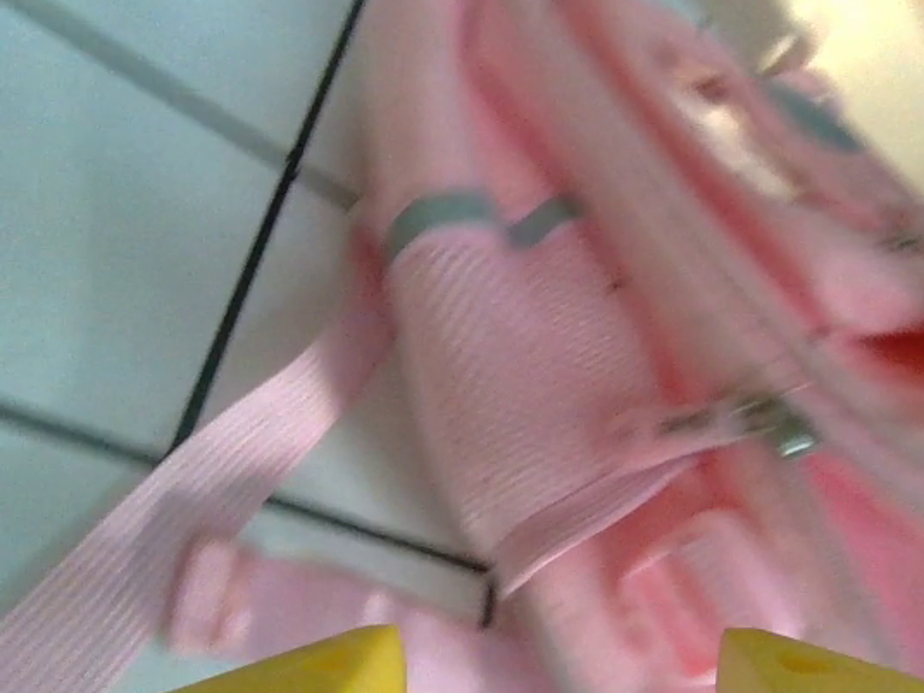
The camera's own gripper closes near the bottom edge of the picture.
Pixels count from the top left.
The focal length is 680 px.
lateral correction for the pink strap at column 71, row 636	left
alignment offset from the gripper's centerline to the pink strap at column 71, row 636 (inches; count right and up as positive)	[-4.0, -1.2]
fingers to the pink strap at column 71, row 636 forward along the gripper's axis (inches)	1.4
